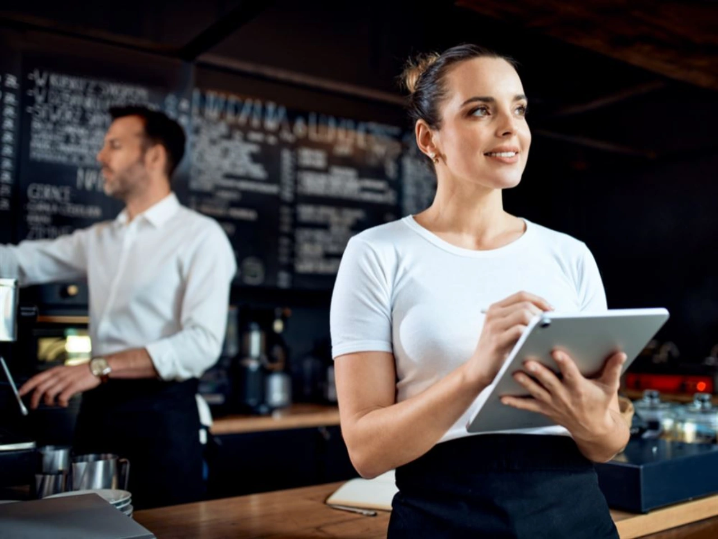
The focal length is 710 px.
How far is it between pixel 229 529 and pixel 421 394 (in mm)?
511

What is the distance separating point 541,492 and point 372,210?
306cm

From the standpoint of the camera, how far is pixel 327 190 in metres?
3.87

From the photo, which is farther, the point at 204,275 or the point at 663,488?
the point at 204,275

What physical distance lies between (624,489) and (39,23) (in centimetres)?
253

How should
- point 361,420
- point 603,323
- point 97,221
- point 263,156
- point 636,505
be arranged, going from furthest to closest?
1. point 263,156
2. point 97,221
3. point 636,505
4. point 361,420
5. point 603,323

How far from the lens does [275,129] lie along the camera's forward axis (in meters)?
3.72

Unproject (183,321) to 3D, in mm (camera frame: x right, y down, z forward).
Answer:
(-535, 160, 2166)

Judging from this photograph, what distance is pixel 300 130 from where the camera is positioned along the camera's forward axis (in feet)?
12.5

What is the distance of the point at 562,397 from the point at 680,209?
12.4ft

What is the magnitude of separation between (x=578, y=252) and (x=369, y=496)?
2.17 ft

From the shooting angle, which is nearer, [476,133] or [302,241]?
[476,133]

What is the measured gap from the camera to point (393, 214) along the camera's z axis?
410 cm

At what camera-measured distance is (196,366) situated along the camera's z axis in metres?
2.14

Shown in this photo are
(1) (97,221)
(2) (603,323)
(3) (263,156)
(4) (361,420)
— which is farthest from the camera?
(3) (263,156)

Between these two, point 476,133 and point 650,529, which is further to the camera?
point 650,529

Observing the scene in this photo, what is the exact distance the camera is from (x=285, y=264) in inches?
147

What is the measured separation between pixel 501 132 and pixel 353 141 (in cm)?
294

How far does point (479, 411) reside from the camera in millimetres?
971

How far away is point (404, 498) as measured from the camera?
1102mm

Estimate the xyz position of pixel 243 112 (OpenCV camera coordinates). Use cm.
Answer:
(-59, -80, 362)

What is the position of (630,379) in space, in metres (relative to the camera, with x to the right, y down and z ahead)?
(1.61, 0.65, 4.20)

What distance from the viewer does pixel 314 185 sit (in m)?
3.83
